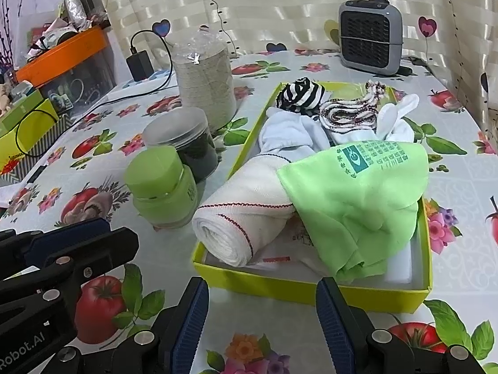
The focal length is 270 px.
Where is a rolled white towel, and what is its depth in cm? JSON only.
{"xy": [239, 219], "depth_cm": 15.4}
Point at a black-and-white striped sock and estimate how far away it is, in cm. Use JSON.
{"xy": [302, 92], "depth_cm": 23.7}
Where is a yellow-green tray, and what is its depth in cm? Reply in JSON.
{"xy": [306, 290], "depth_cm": 16.1}
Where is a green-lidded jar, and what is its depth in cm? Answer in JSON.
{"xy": [159, 188], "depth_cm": 20.7}
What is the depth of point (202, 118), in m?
0.254
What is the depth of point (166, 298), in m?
0.196
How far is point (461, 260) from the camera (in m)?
0.168
